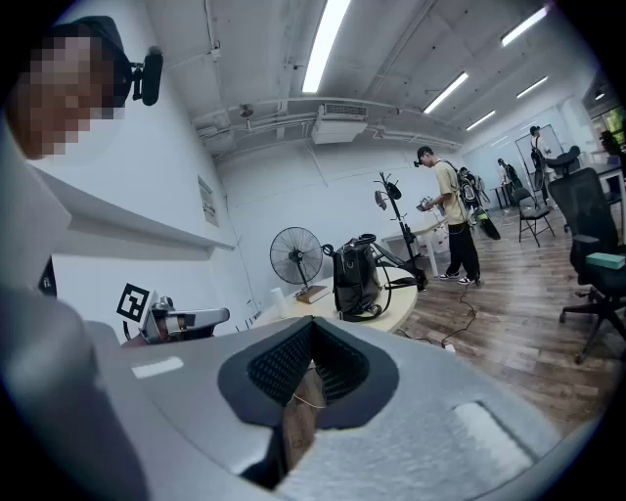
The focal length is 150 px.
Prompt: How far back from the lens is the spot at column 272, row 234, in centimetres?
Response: 227.2cm

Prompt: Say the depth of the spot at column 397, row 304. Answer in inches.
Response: 20.5in

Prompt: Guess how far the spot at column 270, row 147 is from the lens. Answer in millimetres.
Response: 2400mm

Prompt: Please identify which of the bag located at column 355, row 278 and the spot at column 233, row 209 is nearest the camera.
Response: the bag located at column 355, row 278

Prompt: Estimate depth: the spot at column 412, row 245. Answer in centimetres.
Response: 293.0cm

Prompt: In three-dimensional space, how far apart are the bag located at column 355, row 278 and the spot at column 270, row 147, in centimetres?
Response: 282.9cm

